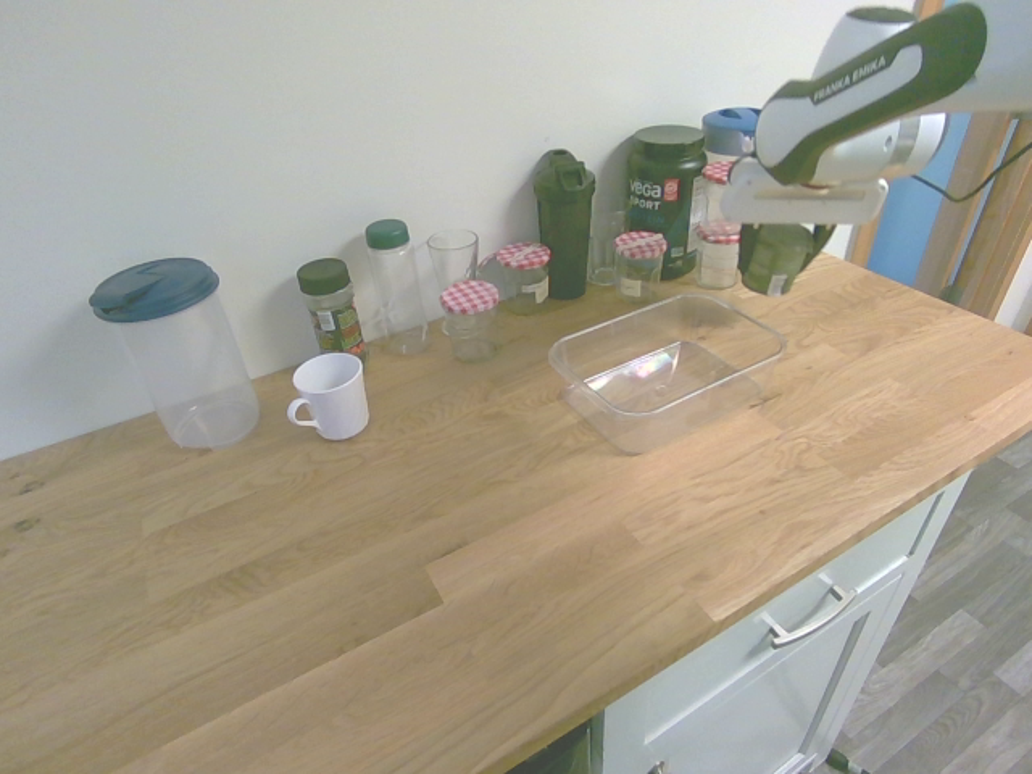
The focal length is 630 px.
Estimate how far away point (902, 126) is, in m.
0.585
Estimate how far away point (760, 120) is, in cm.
62.6
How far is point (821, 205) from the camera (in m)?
0.789
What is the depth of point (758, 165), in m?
0.756
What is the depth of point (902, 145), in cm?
59.4
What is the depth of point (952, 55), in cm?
43.4
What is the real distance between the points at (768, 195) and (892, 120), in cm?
27.6
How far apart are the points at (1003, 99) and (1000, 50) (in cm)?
3.8
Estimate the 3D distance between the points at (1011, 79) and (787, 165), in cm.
19.7
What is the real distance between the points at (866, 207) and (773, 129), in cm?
26.9
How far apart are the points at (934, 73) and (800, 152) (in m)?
0.142
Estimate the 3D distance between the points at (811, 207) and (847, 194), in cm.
4.2
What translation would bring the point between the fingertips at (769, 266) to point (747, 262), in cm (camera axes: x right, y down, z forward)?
-4.0, -0.3, -2.2
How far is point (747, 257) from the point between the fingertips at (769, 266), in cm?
5.2
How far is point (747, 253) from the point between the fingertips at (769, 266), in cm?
5.7
